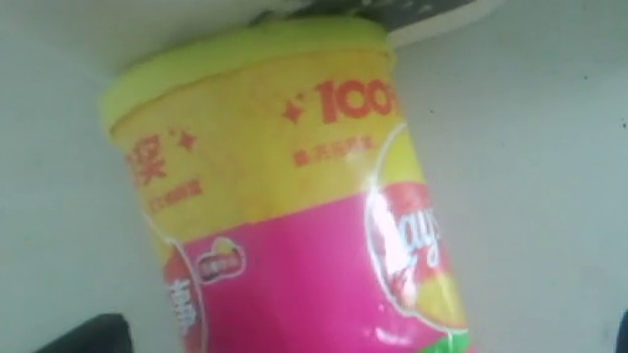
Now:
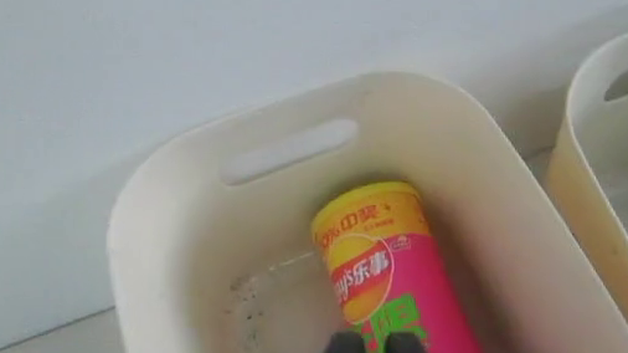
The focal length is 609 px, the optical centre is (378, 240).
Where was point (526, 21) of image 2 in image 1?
out of view
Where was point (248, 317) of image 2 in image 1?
out of view
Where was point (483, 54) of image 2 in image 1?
out of view
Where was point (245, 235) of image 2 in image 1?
out of view
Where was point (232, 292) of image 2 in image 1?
out of view
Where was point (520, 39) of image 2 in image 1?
out of view
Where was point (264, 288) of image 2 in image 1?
out of view
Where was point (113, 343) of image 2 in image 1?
out of view
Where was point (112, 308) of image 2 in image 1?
out of view
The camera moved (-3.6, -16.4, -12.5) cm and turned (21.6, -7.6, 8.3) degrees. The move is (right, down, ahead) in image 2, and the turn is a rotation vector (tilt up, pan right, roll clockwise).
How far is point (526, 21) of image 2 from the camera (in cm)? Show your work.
Same point in image 1: out of view, so can't triangulate
Depth by eye ~ 29.6 cm
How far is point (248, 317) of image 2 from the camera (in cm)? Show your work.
Same point in image 1: out of view, so can't triangulate
Depth by eye ~ 39.4 cm
